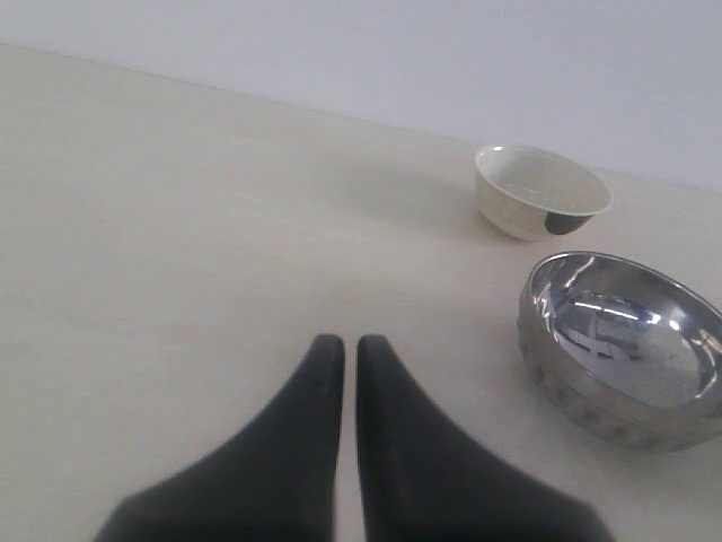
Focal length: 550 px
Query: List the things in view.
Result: A white bowl, a shiny metal bowl and two dark gripper fingers are in view, over a pale surface.
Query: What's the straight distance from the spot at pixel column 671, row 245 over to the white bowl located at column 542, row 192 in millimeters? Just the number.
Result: 130
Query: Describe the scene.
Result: Two bowls, one white and one shiny metal, sit on a pale surface toward the right. Two dark gripper fingers reach in from the bottom, and the rest of the surface is empty. A plain pale wall is behind.
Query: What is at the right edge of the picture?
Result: It is a shiny metal bowl.
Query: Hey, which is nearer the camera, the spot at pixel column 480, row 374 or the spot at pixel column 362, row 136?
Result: spot at pixel column 480, row 374
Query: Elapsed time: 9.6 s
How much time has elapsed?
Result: 9.6 seconds
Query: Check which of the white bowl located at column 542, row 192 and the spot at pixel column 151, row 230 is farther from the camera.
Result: white bowl located at column 542, row 192
